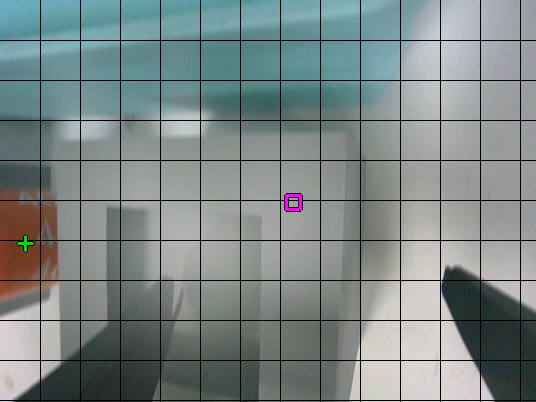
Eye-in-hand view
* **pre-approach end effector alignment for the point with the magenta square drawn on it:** 0.2 cm left; 2.9 cm up
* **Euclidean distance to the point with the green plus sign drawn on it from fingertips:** 11.2 cm
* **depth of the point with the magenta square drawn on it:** 8.3 cm
